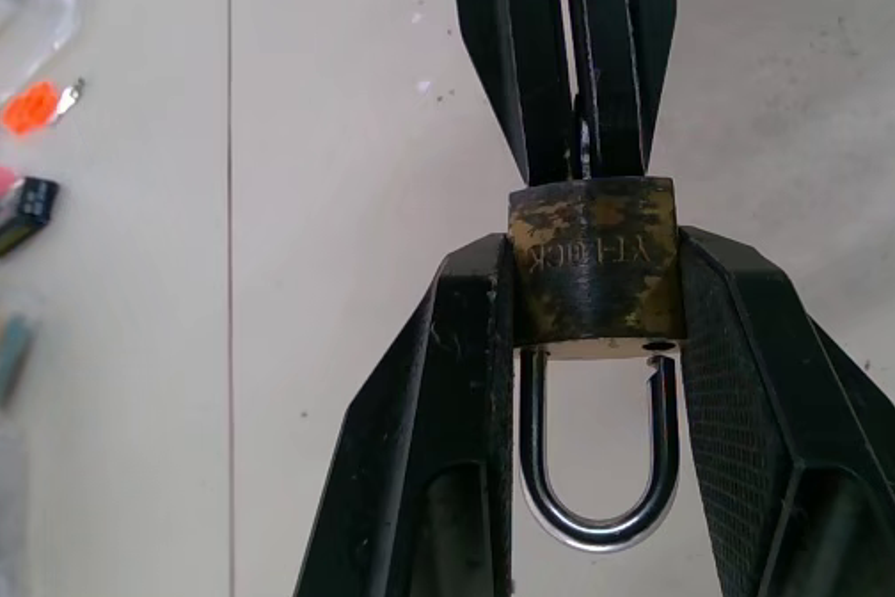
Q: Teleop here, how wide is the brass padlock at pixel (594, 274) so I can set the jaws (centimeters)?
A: 2.1 centimeters
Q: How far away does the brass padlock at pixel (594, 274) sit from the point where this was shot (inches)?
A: 3.4 inches
